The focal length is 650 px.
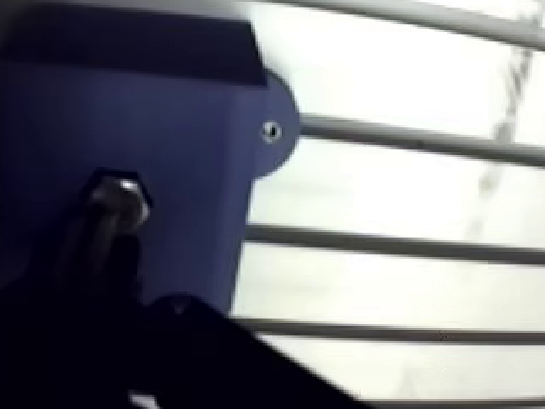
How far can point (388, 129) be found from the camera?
0.253m

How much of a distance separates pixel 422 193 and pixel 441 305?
0.063 m

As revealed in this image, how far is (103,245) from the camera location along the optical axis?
0.155 metres

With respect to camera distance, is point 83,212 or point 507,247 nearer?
point 83,212

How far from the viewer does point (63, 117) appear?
162 millimetres

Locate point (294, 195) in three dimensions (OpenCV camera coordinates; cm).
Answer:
(0.9, -0.4, 26.1)

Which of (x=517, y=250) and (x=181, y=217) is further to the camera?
(x=517, y=250)

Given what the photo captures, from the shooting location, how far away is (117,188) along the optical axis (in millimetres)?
170

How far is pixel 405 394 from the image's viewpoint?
1.074 feet

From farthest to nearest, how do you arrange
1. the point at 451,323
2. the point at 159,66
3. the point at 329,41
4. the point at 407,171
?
1. the point at 451,323
2. the point at 407,171
3. the point at 329,41
4. the point at 159,66

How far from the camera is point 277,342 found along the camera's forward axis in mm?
301

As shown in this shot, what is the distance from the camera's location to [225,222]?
0.181 meters

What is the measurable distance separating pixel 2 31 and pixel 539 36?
20.8 cm

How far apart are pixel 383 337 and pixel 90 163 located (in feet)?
0.617

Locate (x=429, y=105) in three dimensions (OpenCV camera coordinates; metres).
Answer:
(0.062, -0.038, 0.246)

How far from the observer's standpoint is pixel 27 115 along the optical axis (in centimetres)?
16.1

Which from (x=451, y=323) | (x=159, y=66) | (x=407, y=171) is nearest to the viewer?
(x=159, y=66)

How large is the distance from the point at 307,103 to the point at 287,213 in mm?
48

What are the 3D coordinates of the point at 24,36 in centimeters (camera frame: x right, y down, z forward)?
(-7.1, -4.8, 17.2)

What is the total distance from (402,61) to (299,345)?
142 millimetres

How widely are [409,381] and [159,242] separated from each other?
0.628ft

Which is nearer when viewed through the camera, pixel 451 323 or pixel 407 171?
pixel 407 171

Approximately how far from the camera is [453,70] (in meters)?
0.239
